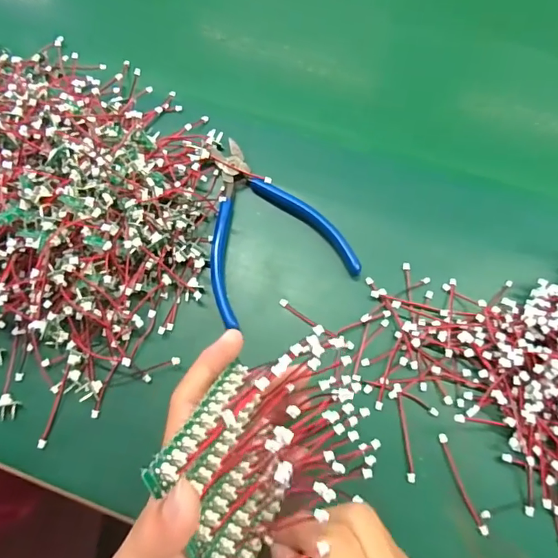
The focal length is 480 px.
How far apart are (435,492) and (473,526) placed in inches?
1.04

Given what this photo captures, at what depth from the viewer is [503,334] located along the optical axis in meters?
0.303

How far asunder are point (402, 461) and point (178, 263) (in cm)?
19.8

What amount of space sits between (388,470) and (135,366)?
17.6 cm

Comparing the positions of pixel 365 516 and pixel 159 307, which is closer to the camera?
pixel 365 516

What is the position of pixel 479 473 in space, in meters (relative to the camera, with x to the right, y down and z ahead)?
(0.122, 0.118, 0.296)

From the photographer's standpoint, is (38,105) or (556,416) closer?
(556,416)

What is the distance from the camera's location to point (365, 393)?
312 mm

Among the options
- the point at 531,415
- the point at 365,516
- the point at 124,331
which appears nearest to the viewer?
the point at 365,516

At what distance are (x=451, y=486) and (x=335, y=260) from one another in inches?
6.36

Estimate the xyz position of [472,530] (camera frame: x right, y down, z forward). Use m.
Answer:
(0.113, 0.147, 0.286)

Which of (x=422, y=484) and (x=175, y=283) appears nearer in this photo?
(x=422, y=484)

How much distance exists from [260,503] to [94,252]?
187 millimetres

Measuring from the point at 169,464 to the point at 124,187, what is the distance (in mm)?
197

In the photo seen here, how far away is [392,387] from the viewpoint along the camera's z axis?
312 millimetres

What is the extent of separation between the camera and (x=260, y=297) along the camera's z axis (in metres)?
0.336

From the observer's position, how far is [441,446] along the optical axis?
301mm

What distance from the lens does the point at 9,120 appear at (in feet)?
1.074

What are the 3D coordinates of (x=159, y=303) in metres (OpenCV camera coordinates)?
(-0.084, 0.017, 0.334)

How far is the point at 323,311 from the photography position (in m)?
0.332

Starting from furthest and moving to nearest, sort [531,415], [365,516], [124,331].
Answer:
1. [124,331]
2. [531,415]
3. [365,516]

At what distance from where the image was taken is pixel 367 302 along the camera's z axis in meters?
0.335

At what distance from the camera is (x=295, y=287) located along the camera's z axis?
33.8cm
